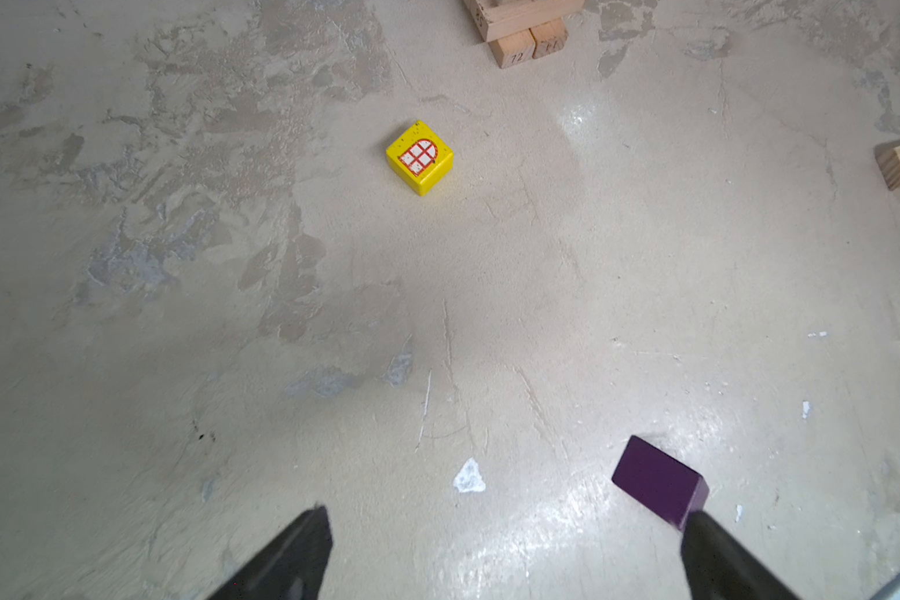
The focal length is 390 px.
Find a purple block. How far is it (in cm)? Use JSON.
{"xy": [653, 478], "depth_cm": 22.2}
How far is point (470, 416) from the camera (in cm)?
22.7
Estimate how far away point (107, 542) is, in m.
0.190
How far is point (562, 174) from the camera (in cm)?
26.5
